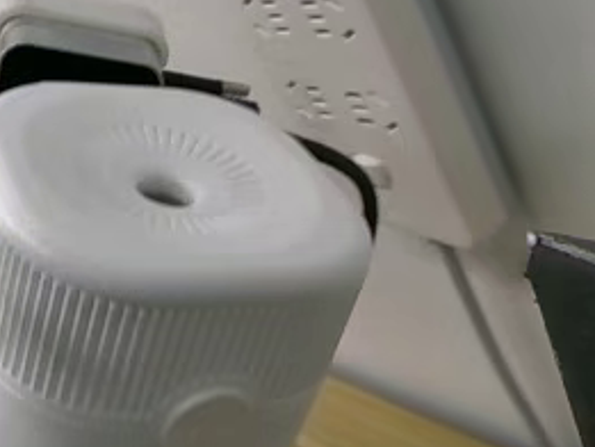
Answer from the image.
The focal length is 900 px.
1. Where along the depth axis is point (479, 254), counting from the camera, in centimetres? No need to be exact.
About 36 centimetres.
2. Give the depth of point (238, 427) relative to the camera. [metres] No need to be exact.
About 0.11 metres.
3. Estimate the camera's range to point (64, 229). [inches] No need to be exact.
About 4 inches.
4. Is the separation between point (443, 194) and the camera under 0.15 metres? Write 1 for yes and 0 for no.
0
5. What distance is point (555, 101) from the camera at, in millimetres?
About 274 millimetres.
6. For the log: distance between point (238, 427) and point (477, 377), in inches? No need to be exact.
About 12 inches.
